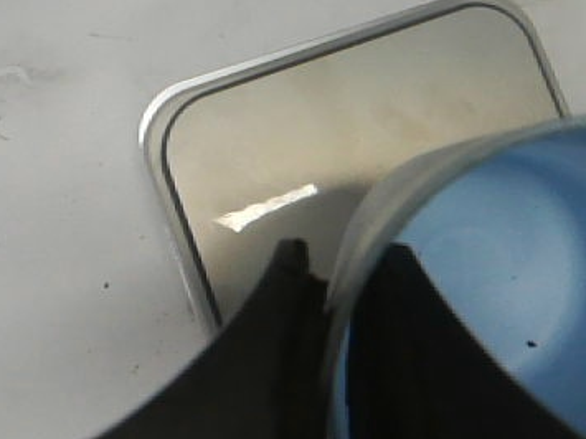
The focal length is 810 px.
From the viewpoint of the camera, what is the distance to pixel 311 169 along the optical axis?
0.257m

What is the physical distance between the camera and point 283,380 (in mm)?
86

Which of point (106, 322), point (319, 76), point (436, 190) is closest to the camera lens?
point (436, 190)

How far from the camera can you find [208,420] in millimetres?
77

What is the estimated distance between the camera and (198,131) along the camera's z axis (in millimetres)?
255

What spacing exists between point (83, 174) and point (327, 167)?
0.090m

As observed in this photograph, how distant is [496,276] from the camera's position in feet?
0.625

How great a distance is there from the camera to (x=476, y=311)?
0.628 ft

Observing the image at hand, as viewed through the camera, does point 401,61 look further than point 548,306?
Yes

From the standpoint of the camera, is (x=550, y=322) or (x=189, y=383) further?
(x=550, y=322)

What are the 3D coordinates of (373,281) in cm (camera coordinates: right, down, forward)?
(1.1, 0.8, 11.2)

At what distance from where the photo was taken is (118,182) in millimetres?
291

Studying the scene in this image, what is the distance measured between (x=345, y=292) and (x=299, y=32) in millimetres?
202

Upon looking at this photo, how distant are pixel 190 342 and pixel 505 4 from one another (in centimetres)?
17.7

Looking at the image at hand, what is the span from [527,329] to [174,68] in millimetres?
164

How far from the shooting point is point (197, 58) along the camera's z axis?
0.967 feet

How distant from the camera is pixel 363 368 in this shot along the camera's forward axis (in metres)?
0.108

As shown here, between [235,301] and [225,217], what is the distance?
0.085 feet

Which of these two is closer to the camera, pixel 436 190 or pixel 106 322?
pixel 436 190

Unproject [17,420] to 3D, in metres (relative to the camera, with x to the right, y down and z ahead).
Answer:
(-0.089, 0.064, 0.284)

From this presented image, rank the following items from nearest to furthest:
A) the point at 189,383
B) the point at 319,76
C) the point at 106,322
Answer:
1. the point at 189,383
2. the point at 319,76
3. the point at 106,322

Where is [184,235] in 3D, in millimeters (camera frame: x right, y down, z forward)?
(-33, 5, 256)

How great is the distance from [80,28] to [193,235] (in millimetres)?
94
